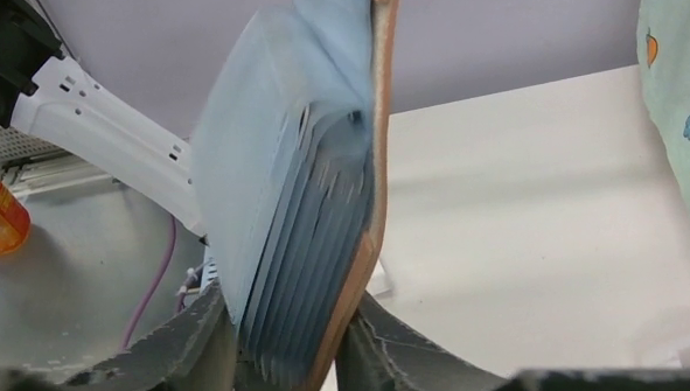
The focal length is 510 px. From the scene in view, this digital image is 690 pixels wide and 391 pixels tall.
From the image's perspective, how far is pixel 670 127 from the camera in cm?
53.3

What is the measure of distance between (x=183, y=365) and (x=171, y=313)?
54.0 cm

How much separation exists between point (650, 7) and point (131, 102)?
0.680m

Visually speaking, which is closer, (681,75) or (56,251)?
(681,75)

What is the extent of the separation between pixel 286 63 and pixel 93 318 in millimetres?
589

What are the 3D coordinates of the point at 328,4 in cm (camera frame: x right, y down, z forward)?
(-0.4, -4.0, 10.8)

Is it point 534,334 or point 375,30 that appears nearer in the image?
point 375,30

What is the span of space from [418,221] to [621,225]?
20.9cm

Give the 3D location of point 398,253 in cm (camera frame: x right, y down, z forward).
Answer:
(5.9, 6.7, 58.1)

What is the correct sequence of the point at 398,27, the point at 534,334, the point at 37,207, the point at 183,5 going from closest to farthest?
the point at 534,334 < the point at 183,5 < the point at 398,27 < the point at 37,207

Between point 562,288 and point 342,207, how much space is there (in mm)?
482

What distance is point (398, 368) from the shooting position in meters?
0.078

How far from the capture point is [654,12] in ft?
1.891

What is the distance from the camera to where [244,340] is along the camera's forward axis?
0.108 meters

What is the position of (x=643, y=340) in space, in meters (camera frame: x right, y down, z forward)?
(0.264, 0.129, 0.470)

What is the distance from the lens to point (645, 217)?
56.2 centimetres

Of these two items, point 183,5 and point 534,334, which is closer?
point 534,334

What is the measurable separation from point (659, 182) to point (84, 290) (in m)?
0.695

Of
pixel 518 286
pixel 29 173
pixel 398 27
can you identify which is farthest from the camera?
pixel 29 173

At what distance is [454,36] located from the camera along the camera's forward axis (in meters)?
0.720

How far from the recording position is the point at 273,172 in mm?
97

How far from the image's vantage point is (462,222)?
59.8 cm

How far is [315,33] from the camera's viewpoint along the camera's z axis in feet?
0.378
